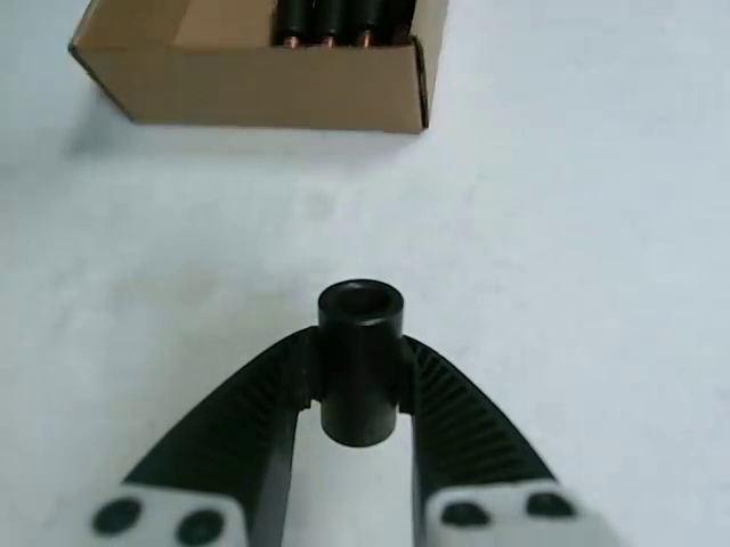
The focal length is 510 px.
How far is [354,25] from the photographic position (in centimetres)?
25.0

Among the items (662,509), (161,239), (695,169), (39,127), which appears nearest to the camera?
(662,509)

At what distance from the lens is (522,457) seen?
88 mm

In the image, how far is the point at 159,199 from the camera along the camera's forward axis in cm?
24.1

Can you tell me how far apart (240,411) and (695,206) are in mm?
187

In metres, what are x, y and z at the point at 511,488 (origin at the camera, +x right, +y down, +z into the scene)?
(0.021, 0.034, 0.081)

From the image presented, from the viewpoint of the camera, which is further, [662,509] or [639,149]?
[639,149]

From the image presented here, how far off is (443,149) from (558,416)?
12.1cm

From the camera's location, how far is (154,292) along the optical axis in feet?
0.725

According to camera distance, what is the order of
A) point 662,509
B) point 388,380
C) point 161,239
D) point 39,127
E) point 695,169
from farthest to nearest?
1. point 39,127
2. point 161,239
3. point 695,169
4. point 662,509
5. point 388,380

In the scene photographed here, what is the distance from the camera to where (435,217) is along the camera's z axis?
21.5 centimetres

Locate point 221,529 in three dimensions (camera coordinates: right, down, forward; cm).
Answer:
(-2.2, 3.6, 7.2)

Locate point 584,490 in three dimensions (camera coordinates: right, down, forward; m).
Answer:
(0.067, 0.070, 0.166)

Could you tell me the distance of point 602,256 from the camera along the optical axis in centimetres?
19.7

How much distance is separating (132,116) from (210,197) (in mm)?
64

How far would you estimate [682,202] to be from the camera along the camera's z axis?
0.201m

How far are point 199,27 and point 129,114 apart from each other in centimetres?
7.0

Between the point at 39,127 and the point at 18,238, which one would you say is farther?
the point at 39,127

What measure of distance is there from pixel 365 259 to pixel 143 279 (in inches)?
3.86

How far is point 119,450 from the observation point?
19.4cm

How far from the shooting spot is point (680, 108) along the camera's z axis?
0.718 feet

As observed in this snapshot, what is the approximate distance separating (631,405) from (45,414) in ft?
0.722

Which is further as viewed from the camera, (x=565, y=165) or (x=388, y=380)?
(x=565, y=165)
